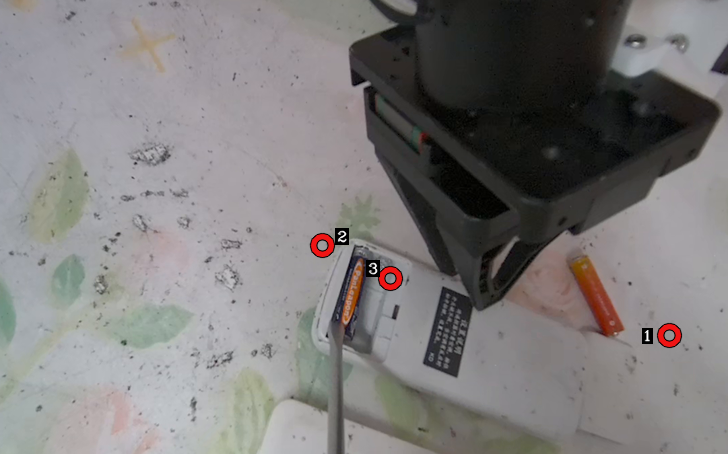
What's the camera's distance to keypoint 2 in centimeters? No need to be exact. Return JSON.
{"answer_cm": 23}
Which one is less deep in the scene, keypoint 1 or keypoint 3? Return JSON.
{"answer": "keypoint 3"}
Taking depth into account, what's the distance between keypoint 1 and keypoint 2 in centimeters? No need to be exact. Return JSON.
{"answer_cm": 20}
